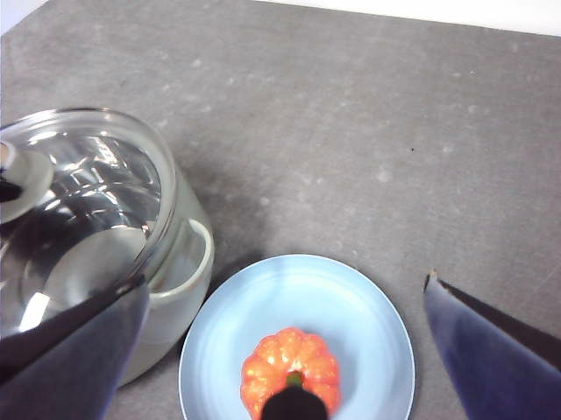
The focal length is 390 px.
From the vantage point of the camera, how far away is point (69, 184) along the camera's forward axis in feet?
1.323

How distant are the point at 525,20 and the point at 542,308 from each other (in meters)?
0.453

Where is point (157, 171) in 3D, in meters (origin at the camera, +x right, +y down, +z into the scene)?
(-0.112, -0.033, 0.340)

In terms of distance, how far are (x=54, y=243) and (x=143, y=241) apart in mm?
87

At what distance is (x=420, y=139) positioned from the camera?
19.52 inches

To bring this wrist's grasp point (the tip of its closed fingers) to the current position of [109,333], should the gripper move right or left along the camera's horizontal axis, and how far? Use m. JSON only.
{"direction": "left", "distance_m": 0.046}

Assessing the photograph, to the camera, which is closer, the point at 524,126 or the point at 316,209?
the point at 316,209

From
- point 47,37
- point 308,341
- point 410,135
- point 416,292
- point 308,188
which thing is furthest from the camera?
point 47,37

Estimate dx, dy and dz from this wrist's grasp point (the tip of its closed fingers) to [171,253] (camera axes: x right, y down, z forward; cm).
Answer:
(-8.8, 0.8, 16.7)

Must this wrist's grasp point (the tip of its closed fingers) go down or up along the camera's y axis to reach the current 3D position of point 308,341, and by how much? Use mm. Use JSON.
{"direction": "down", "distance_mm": 80}

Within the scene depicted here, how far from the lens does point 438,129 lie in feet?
1.647

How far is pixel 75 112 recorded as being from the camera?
36.9 cm

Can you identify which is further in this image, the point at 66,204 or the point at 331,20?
the point at 331,20

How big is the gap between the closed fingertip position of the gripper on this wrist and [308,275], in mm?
267

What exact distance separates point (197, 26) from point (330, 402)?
648 millimetres

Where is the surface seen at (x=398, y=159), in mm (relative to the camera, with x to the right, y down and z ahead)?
(135, -60, 482)

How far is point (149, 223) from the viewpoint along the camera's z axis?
43.7 cm

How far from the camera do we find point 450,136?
0.494 meters

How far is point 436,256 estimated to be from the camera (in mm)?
404

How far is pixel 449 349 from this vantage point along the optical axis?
11.3cm

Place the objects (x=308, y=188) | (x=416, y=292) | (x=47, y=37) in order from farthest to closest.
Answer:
(x=47, y=37) > (x=308, y=188) > (x=416, y=292)

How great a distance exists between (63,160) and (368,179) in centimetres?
32.5

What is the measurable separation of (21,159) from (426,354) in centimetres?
36.1

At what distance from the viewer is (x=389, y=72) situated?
0.576m

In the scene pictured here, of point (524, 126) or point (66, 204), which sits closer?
point (66, 204)

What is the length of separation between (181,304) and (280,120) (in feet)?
1.014

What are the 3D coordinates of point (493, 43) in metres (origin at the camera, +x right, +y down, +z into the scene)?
(0.305, -0.246, 0.588)
